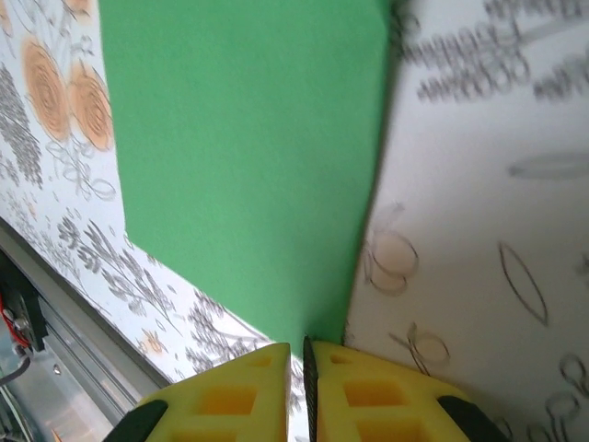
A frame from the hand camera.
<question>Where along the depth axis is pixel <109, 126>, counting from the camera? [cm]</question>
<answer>12.4 centimeters</answer>
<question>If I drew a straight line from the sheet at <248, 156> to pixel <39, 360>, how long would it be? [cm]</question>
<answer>38.7 centimeters</answer>
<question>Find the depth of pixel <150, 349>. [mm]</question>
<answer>166 millimeters</answer>
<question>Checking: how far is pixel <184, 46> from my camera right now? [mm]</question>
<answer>87 millimeters</answer>
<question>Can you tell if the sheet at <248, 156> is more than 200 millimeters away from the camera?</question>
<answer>no</answer>
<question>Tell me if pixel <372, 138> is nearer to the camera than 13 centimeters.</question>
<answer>yes</answer>
